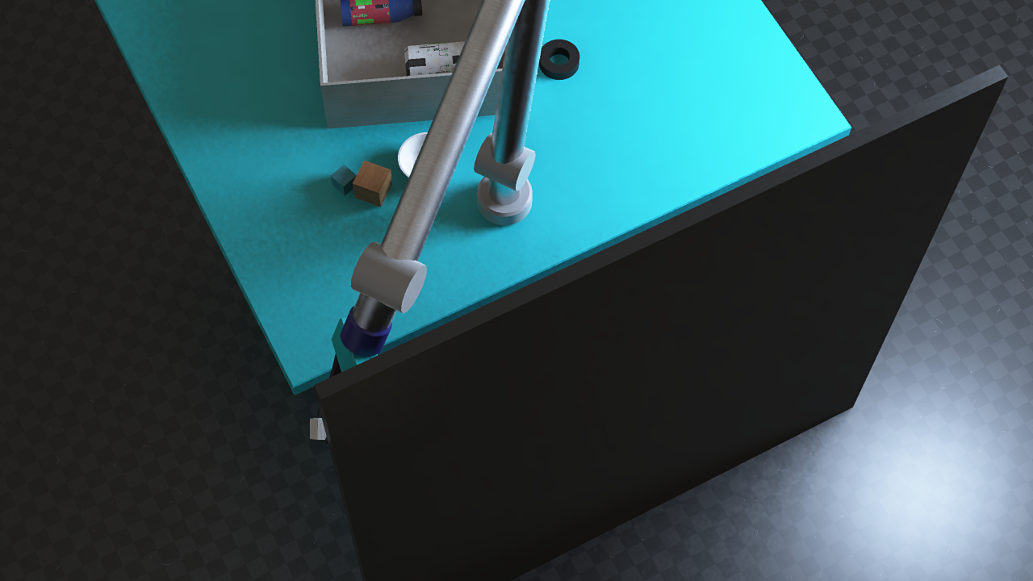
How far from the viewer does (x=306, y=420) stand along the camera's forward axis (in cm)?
316.2

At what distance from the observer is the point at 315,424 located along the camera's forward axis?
2.199m

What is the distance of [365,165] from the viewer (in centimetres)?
257.1

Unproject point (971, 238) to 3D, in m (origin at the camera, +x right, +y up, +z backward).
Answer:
(0.874, 0.100, -3.337)

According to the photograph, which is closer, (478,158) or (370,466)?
(370,466)

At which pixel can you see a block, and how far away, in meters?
[343, 179], 2.578 meters

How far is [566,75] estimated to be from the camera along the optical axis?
2682 mm

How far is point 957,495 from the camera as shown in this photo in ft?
10.190

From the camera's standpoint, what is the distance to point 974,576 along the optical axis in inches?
119.66

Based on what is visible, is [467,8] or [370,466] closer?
[370,466]

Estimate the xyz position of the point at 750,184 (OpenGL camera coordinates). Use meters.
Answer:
(0.286, 0.130, -2.126)

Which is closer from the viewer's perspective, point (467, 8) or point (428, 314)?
point (428, 314)

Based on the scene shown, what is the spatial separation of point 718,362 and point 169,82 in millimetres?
946

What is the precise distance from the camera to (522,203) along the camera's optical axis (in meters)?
2.553

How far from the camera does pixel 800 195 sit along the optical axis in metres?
2.193

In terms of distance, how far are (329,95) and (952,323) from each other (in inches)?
52.77

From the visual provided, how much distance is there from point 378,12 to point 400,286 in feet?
2.694

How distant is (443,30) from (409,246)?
2.599 ft

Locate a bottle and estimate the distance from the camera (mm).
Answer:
(378, 11), 2696 mm
